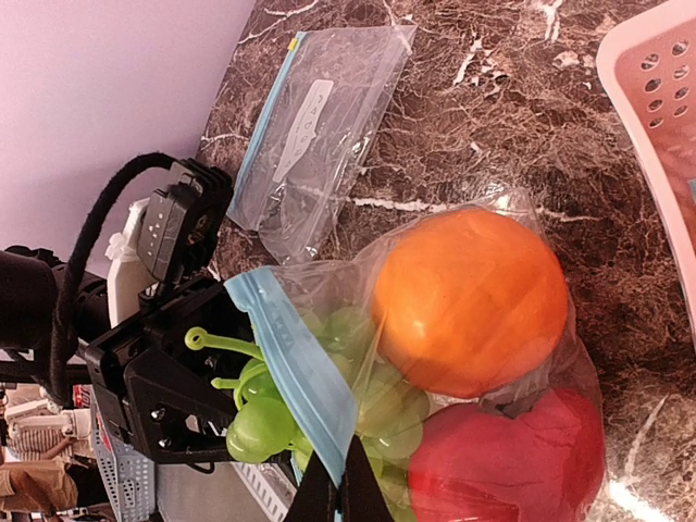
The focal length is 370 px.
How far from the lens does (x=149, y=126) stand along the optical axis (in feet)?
1.67

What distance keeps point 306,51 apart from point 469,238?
12.68 inches

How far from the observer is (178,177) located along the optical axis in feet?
0.47

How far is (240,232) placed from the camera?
1.325 ft

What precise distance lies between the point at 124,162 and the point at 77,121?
10.3cm

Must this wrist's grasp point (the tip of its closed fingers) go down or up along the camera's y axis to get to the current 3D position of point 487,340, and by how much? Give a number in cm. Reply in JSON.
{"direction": "up", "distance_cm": 2.7}

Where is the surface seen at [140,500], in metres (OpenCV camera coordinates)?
(-0.383, 0.463, 0.550)

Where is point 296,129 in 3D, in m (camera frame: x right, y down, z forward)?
(-0.040, -0.126, 0.341)

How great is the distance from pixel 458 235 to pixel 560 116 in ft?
0.39

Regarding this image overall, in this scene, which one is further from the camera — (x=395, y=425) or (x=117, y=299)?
(x=117, y=299)

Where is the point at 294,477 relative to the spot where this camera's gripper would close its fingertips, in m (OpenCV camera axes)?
(-0.040, 0.144, 0.204)

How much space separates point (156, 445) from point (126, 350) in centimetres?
4.9

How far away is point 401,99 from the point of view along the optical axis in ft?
0.85

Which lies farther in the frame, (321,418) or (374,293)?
(374,293)

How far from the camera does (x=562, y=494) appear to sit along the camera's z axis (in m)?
0.10

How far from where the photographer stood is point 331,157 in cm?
29.9

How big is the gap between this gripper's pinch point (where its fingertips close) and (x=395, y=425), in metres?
0.03

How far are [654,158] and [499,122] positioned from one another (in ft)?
0.44

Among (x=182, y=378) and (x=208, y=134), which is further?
(x=208, y=134)

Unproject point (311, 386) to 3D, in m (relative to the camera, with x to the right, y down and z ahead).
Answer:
(-0.006, 0.030, 0.086)

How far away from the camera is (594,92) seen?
159mm

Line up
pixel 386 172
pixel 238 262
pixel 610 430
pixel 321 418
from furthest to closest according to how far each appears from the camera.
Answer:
pixel 238 262 → pixel 386 172 → pixel 610 430 → pixel 321 418

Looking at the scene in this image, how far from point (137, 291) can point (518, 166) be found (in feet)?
0.72

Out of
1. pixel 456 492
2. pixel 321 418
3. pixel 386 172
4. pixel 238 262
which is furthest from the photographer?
pixel 238 262

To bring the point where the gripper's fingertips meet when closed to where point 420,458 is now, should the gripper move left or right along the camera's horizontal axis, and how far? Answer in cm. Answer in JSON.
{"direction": "right", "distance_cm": 2.7}

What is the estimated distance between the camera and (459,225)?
13.0 centimetres

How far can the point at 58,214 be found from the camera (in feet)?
1.52
